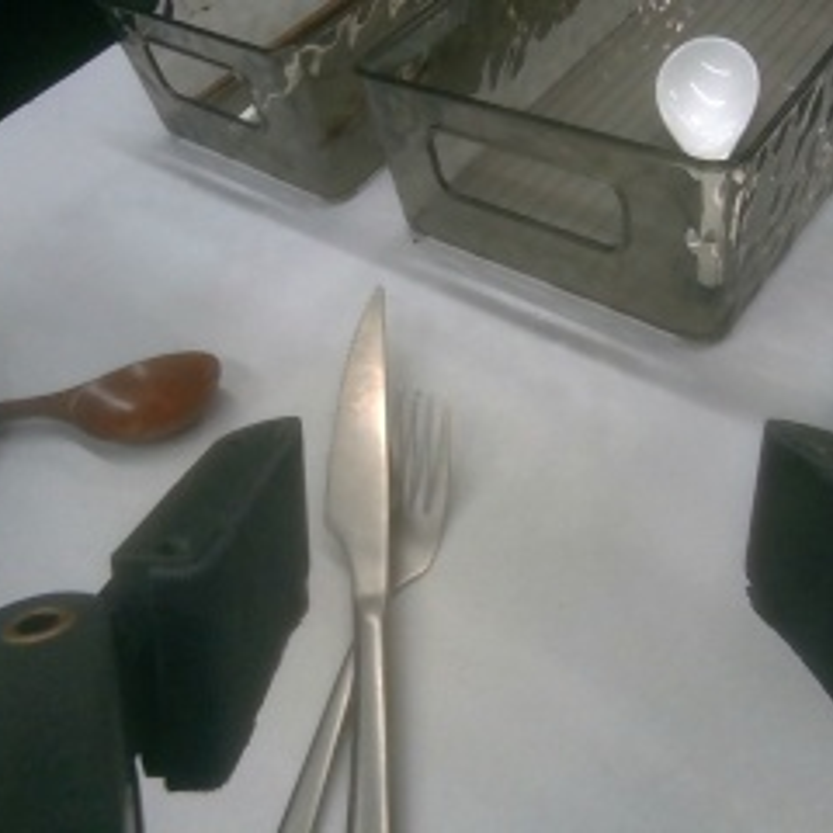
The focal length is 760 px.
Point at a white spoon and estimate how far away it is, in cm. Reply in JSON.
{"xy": [709, 71], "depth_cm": 32.6}
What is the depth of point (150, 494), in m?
0.277
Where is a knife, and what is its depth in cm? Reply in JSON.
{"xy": [355, 511], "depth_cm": 23.8}
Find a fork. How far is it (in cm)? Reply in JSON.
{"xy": [421, 425], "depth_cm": 27.1}
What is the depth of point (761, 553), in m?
0.097
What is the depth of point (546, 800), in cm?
19.3
